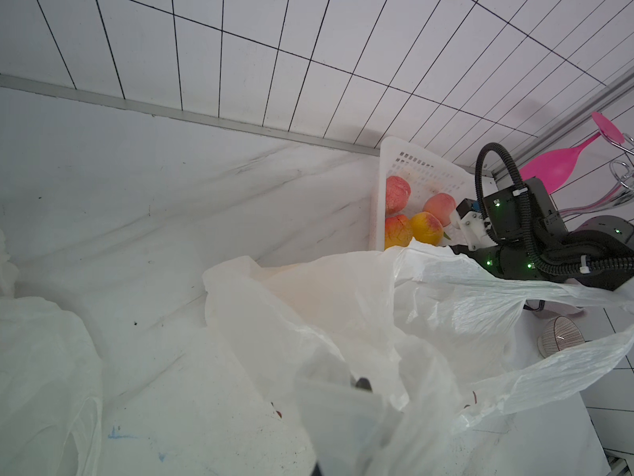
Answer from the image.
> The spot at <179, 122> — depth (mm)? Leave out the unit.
452
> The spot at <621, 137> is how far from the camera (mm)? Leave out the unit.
424
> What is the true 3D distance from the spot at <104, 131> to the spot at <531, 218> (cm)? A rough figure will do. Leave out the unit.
57
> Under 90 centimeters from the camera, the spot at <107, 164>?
Yes.
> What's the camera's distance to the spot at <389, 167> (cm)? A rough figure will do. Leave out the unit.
50
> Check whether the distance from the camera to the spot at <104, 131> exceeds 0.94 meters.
No.
